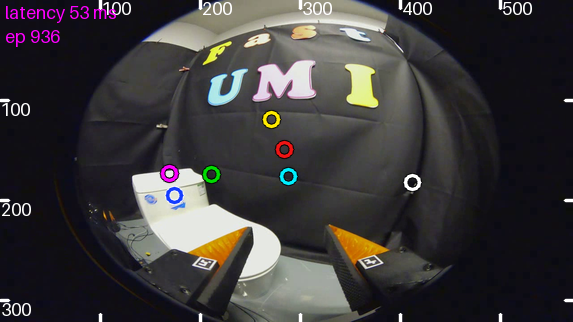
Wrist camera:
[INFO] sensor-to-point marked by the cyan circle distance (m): 0.72
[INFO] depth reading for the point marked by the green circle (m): 0.90
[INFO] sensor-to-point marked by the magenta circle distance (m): 0.58
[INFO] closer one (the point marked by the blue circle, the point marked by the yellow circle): point marked by the blue circle
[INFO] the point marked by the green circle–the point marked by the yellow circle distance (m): 0.58
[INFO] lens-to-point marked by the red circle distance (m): 0.72
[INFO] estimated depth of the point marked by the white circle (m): 0.52
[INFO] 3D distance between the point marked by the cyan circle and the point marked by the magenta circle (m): 0.64
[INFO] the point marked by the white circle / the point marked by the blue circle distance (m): 1.09
